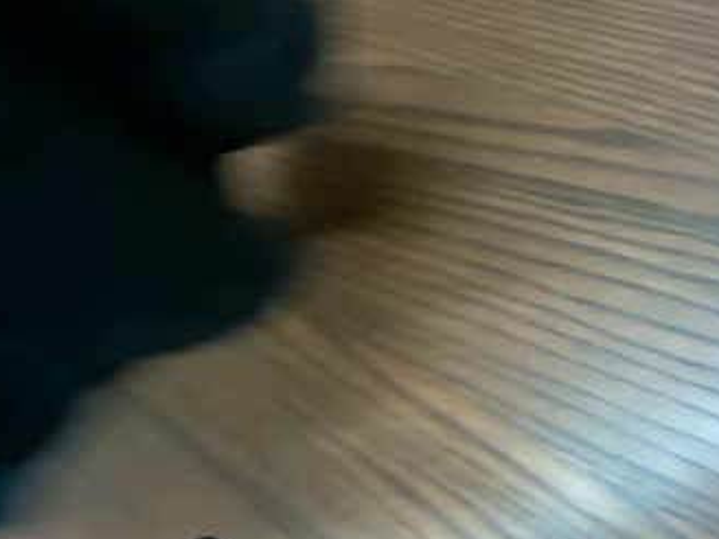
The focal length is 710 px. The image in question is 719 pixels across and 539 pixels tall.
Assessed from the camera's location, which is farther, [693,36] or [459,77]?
[459,77]

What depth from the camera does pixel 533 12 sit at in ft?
1.001

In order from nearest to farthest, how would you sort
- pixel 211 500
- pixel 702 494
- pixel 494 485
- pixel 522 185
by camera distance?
pixel 702 494 < pixel 494 485 < pixel 522 185 < pixel 211 500

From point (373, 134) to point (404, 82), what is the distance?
0.090 ft

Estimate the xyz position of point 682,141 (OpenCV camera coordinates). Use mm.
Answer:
(119, -47, 260)

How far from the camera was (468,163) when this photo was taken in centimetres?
29.7

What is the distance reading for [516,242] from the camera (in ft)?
0.909

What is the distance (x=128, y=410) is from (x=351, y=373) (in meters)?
0.119

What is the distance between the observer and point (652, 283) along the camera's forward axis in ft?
0.818

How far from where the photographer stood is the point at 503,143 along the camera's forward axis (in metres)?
0.293

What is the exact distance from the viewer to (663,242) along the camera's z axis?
25.2 cm

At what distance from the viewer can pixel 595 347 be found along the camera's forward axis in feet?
0.824

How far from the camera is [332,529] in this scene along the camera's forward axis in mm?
275

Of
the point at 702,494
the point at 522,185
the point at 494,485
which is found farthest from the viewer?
the point at 522,185

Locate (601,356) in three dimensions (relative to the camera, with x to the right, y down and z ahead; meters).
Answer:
(0.087, 0.031, 0.249)

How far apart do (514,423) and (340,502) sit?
0.076m

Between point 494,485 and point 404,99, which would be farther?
point 404,99

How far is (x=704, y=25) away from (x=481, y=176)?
10.0cm

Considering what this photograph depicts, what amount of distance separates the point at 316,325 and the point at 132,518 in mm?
123

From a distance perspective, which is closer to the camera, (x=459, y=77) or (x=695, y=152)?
(x=695, y=152)

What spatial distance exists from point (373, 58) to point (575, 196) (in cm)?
12.1

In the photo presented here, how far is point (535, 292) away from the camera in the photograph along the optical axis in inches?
10.53

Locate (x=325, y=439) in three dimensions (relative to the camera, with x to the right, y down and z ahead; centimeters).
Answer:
(-1.4, 7.0, 28.8)
